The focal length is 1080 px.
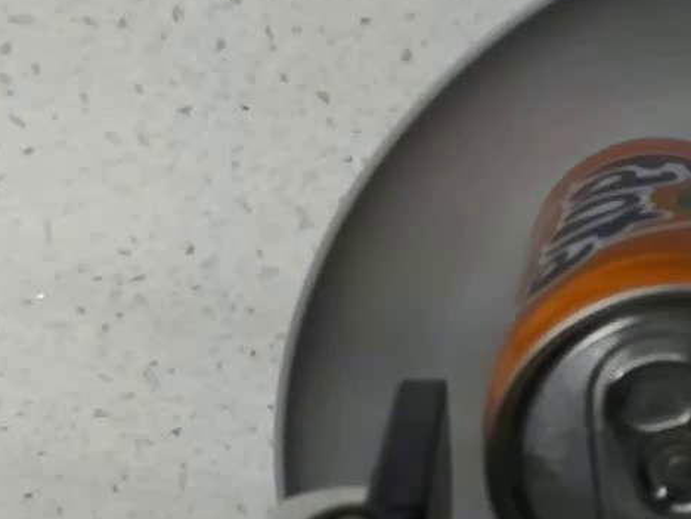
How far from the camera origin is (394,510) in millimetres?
124

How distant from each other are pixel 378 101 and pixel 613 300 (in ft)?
0.36

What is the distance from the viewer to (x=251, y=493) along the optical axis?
0.28 meters

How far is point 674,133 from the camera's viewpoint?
0.23 m

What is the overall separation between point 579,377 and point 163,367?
14.6cm

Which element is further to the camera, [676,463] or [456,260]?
[456,260]

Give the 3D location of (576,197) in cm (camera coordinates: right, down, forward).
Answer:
(4.4, -1.2, 20.2)

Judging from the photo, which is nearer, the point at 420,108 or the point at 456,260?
the point at 420,108

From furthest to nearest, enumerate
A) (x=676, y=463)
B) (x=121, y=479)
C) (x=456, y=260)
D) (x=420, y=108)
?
(x=121, y=479) > (x=456, y=260) > (x=420, y=108) > (x=676, y=463)

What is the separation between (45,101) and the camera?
259mm

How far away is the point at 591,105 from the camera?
0.23 m

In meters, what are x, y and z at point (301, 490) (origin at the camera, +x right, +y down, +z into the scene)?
(-0.010, 0.057, 0.270)

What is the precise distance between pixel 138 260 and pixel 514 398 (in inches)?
5.35

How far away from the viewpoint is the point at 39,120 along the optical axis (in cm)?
26.0

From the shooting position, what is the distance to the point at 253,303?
263mm

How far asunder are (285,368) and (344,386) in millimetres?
18

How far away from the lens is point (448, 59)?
0.24 m

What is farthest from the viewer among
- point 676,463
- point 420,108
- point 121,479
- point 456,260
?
point 121,479

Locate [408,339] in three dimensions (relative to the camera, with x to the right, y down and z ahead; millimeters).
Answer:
(15, 19, 256)

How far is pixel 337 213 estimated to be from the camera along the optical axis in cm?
23.8

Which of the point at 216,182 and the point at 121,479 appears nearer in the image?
the point at 216,182

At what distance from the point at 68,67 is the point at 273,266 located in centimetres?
6.2

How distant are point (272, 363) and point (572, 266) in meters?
0.12
